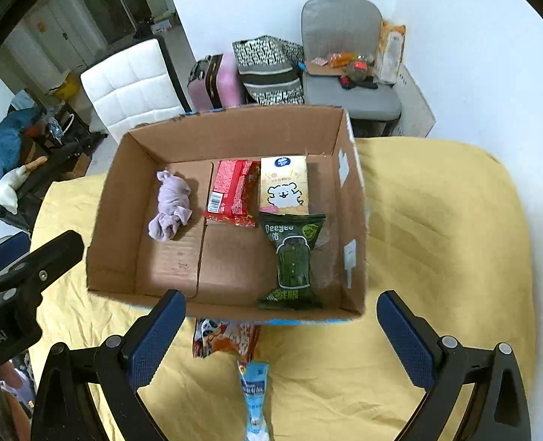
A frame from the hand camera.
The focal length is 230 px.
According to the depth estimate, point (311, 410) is 24.1 cm from the camera.
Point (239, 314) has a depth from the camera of 23.4 cm.
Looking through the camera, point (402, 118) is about 79.3 cm away.
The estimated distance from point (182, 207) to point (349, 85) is 87.5 cm.
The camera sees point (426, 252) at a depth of 28.7 cm.
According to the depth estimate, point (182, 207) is 32.4 cm from the camera.
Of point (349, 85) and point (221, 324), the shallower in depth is point (221, 324).
